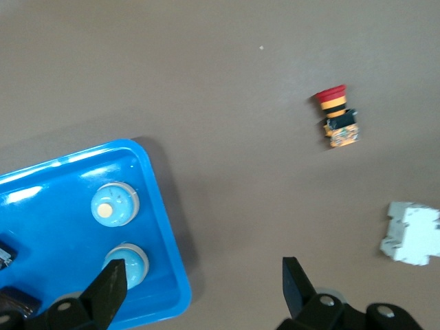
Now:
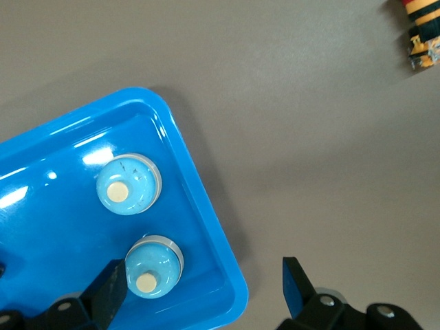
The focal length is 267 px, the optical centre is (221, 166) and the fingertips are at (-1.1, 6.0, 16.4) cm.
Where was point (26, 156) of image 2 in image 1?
[39, 178]
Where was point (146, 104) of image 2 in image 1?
[132, 151]
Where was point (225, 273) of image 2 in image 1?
[176, 279]
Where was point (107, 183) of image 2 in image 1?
[98, 203]
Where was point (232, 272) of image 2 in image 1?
[180, 279]
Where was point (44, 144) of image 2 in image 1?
[51, 172]
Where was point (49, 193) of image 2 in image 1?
[54, 205]
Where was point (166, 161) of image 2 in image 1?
[143, 190]
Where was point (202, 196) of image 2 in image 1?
[164, 219]
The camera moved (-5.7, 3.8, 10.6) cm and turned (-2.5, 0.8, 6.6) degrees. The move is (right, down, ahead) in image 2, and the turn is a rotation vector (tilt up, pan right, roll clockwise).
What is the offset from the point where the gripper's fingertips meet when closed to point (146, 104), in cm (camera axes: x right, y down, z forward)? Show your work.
Same point in image 1: (132, 151)
Lens distortion: small
With the camera's turn undone = (132, 151) rotated by (2.5, -0.8, -6.6) degrees = (126, 150)
Disparity in y = 150 - 104 = 46 px
Pixels from centre = 150 - 166 = -16 px
Depth = (focal length * move down - pixels from centre * move ahead) / disparity = (267 * 3.8 - (-16) * 10.6) / 46 = (1014.6 - (-169.6)) / 46 = 1184.2 / 46 = 25.7 cm
Right of the camera = (x - centre x) * depth / focal length = (146 - 221) * 25.7 / 267 = -7.2 cm
Down from the camera = (y - centre y) * depth / focal length = (104 - 166) * 25.7 / 267 = -6.0 cm
From the fingertips = (right, down, depth) - fingertips = (-7.2, -6.0, 25.7) - (-1.1, 6.0, 16.4) = (-6.1, -12.0, 9.3) cm
Between the fingers? no
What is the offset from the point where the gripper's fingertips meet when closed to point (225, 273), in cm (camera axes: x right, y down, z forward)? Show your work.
Same point in image 1: (176, 279)
Lens distortion: small
With the camera's turn undone = (176, 279) rotated by (2.5, -0.8, -6.6) degrees = (185, 270)
Disparity in x = 185 - 225 = -40 px
Pixels from centre = 185 - 221 = -36 px
Depth = (focal length * move right - pixels from centre * move ahead) / disparity = (267 * (-5.7) - (-36) * 10.6) / (-40) = (-1521.9 - (-381.6)) / (-40) = -1140.3 / (-40) = 28.5 cm
Right of the camera = (x - centre x) * depth / focal length = (225 - 221) * 28.5 / 267 = 0.4 cm
Down from the camera = (y - centre y) * depth / focal length = (273 - 166) * 28.5 / 267 = 11.4 cm
From the fingertips = (right, down, depth) - fingertips = (0.4, 11.4, 28.5) - (-1.1, 6.0, 16.4) = (1.5, 5.4, 12.1) cm
Between the fingers? no
